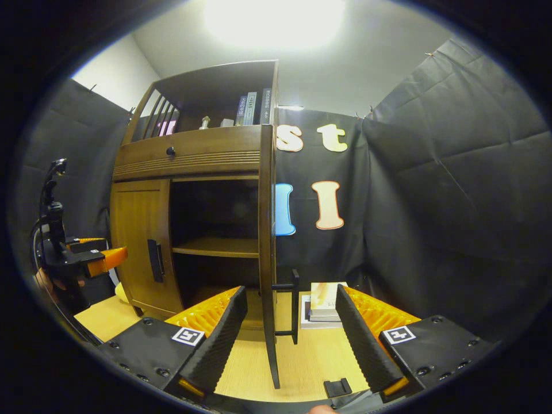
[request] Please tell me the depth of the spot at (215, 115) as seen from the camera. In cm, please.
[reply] 82.1 cm
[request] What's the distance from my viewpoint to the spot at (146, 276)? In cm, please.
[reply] 42.2 cm
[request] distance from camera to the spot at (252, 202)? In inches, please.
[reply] 30.2 in
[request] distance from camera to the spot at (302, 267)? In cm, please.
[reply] 100.2 cm
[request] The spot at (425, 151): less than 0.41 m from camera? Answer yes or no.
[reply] no
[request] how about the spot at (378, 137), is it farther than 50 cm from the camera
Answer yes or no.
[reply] yes
